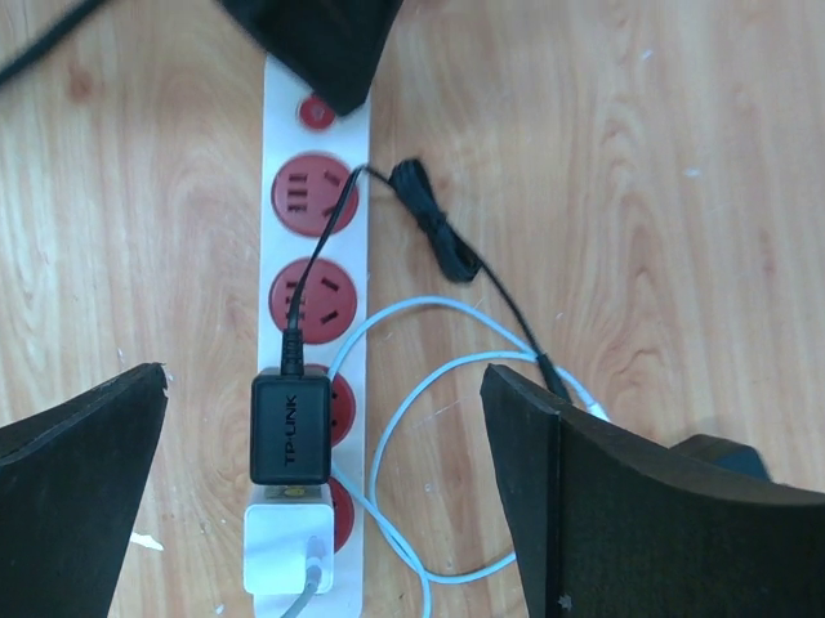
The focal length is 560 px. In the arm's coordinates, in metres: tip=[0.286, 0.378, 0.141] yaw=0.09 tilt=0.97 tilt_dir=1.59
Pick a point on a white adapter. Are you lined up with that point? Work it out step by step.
White adapter: pixel (290, 511)
Where the gripper would land if lowered straight down: (313, 373)
Error right in the picture ≈ -0.007 m
Error up in the picture ≈ -0.049 m
Picture right, in the arm's axes = (cos(yaw), sin(yaw)) = (cos(0.09), sin(0.09)) = (0.996, 0.090)
Picture up, in the arm's axes = (-sin(yaw), cos(yaw)) = (-0.090, 0.996)
Move = error right · picture right + error up · picture up = -0.007 · (0.996, 0.090) + (-0.049) · (-0.090, 0.996) = (-0.003, -0.049) m
Target = tip + move = (0.286, 0.378) + (-0.003, -0.049) = (0.283, 0.329) m
Distance to move = √((-0.003)² + (-0.049)²) = 0.049 m
Lined up (within 0.02 m)? 0.049 ≥ 0.02, so no
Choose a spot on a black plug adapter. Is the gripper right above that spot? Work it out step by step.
Black plug adapter: pixel (290, 398)
Where the gripper would land if lowered straight down: (313, 373)
Error right in the picture ≈ -0.008 m
Error up in the picture ≈ -0.008 m
Picture right, in the arm's axes = (cos(yaw), sin(yaw)) = (cos(0.09), sin(0.09)) = (0.996, 0.090)
Picture up, in the arm's axes = (-sin(yaw), cos(yaw)) = (-0.090, 0.996)
Move = error right · picture right + error up · picture up = -0.008 · (0.996, 0.090) + (-0.008) · (-0.090, 0.996) = (-0.007, -0.009) m
Target = tip + move = (0.286, 0.378) + (-0.007, -0.009) = (0.279, 0.369) m
Distance to move = √((-0.007)² + (-0.009)²) = 0.011 m
Lined up (within 0.02 m)? 0.011 < 0.02, so yes
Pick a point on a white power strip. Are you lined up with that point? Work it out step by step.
White power strip: pixel (335, 140)
Where the gripper would land if lowered straight down: (313, 373)
Error right in the picture ≈ 0.010 m
Error up in the picture ≈ 0.098 m
Picture right, in the arm's axes = (cos(yaw), sin(yaw)) = (cos(0.09), sin(0.09)) = (0.996, 0.090)
Picture up, in the arm's axes = (-sin(yaw), cos(yaw)) = (-0.090, 0.996)
Move = error right · picture right + error up · picture up = 0.010 · (0.996, 0.090) + 0.098 · (-0.090, 0.996) = (0.001, 0.099) m
Target = tip + move = (0.286, 0.378) + (0.001, 0.099) = (0.287, 0.477) m
Distance to move = √(0.001² + 0.099²) = 0.099 m
Lined up (within 0.02 m)? 0.099 ≥ 0.02, so no
